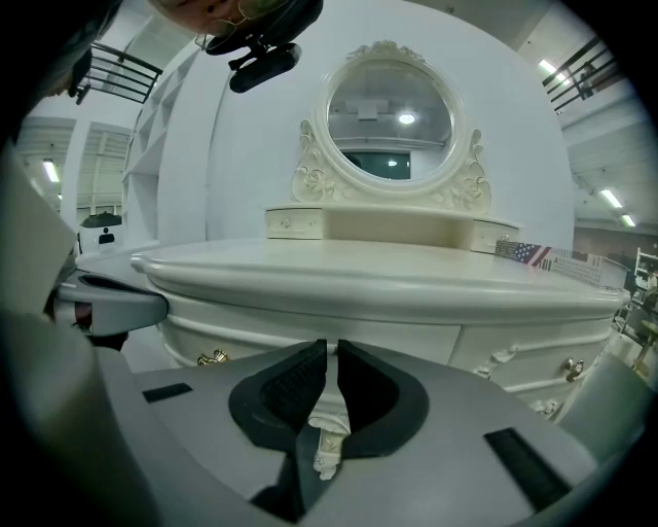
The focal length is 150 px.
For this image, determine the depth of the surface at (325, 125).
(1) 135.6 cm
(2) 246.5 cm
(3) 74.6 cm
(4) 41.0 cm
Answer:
(4) 41.0 cm
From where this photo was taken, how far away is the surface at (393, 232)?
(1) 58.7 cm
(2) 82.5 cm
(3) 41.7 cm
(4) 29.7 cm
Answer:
(3) 41.7 cm
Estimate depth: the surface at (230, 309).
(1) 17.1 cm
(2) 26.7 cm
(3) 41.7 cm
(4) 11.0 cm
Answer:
(4) 11.0 cm
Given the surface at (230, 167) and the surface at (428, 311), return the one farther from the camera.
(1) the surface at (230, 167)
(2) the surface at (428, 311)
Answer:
(1) the surface at (230, 167)
